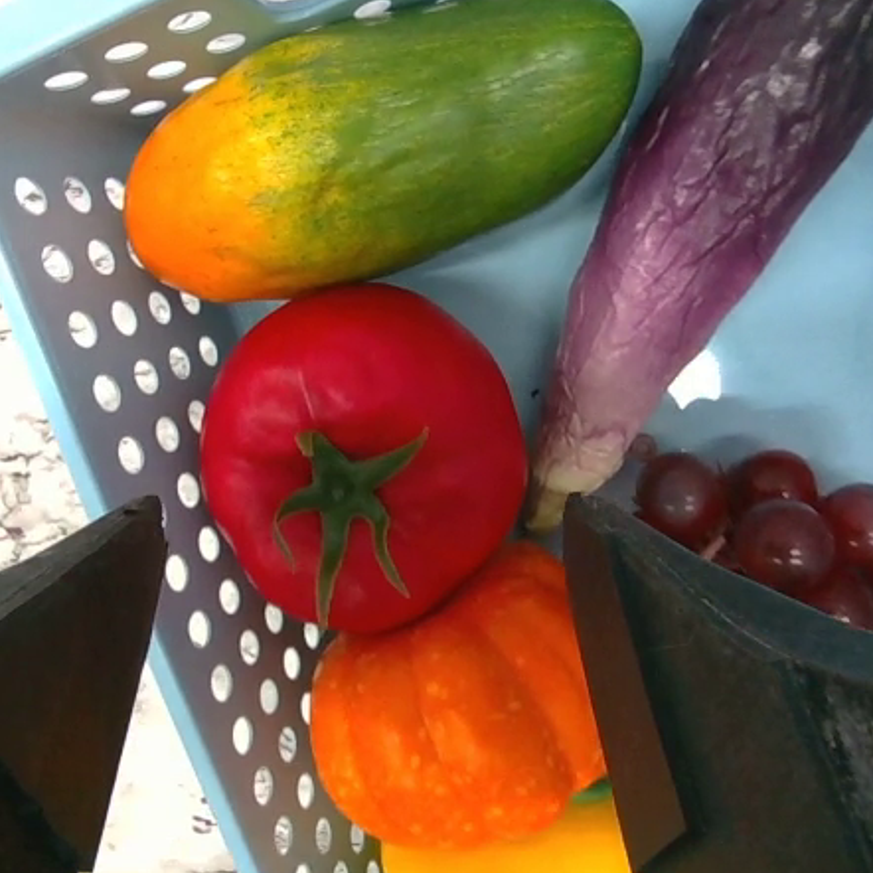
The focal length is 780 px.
(1) In this shot, which object is farther from the gripper's fingertips, the yellow pepper or the light-blue basket near column 868, row 358?
Solution: the light-blue basket
(2) From the purple eggplant, is the gripper toward the right or left edge of the image?
Solution: left
(3) To reach the light-blue basket near column 868, row 358 in this image, which way should the purple eggplant go vertically?
Solution: down
